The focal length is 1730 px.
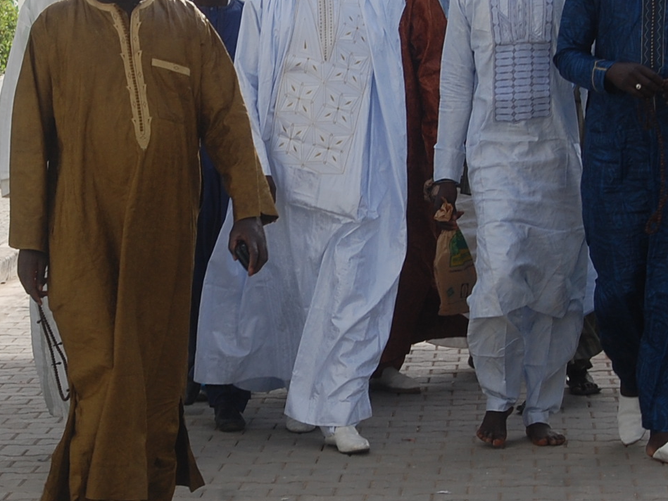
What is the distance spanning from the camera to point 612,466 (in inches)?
265

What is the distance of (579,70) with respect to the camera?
654cm

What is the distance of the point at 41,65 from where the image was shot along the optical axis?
5.45 meters

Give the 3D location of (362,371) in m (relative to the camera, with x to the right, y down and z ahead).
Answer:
(0.11, 0.49, 7.01)

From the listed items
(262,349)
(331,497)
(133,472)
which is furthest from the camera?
(262,349)

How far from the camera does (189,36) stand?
5.54 meters

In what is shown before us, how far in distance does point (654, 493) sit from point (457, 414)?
160cm

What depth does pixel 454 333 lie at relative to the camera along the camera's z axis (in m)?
8.34

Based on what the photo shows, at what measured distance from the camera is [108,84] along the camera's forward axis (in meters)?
5.38

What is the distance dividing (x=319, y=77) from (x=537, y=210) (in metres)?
1.04

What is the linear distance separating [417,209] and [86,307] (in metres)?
3.16

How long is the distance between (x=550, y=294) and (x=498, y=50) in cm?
100

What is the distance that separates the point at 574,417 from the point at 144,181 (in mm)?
2985

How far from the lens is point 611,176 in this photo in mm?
6590

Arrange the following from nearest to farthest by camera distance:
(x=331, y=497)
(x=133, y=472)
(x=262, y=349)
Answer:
(x=133, y=472), (x=331, y=497), (x=262, y=349)

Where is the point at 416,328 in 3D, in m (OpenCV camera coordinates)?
(0.39, 0.37, 8.33)

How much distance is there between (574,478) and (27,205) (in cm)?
241

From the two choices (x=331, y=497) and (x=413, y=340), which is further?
(x=413, y=340)

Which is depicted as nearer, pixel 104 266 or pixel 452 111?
pixel 104 266

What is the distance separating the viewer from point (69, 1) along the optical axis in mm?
5482

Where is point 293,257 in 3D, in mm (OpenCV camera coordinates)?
(-176, 32, 7476)

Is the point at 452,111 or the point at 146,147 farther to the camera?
the point at 452,111

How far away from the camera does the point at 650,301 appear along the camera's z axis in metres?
6.59
